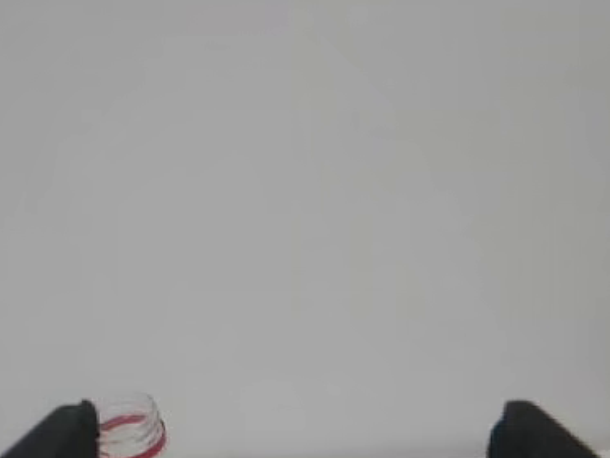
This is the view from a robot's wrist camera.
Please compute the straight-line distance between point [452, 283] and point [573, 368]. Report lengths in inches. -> 4.5 inches
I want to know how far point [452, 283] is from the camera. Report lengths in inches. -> 21.5 inches
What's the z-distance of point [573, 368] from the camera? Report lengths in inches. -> 22.6 inches
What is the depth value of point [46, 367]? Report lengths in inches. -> 22.8 inches
